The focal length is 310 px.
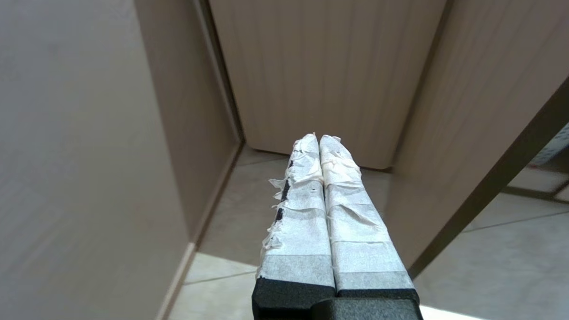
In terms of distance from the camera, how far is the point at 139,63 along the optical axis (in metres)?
0.51

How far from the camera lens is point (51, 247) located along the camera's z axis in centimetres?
40.3

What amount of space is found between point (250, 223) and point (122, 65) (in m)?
0.52

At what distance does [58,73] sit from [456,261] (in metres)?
0.88

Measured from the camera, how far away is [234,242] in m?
0.83

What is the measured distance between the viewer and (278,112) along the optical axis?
79.4 centimetres

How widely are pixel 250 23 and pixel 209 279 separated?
0.60m

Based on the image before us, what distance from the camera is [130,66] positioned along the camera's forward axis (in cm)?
48.8

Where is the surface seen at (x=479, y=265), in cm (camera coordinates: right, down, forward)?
(48.7, 26.3, 74.7)

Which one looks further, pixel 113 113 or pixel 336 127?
pixel 336 127

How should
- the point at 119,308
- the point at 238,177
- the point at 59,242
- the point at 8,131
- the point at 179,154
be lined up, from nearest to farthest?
1. the point at 8,131
2. the point at 59,242
3. the point at 119,308
4. the point at 179,154
5. the point at 238,177

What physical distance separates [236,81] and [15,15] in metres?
0.45

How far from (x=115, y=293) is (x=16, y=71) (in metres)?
0.39

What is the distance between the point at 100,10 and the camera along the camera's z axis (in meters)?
0.42

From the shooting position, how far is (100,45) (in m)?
0.43

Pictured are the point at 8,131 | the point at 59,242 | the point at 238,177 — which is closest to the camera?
the point at 8,131

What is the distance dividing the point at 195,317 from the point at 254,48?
627mm

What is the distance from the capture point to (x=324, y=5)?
54.0 centimetres

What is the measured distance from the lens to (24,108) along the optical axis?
0.34m

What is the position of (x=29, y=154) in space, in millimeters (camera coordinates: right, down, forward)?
(-289, -6, 355)

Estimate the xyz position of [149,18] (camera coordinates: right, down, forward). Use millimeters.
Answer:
(-221, -231, 511)
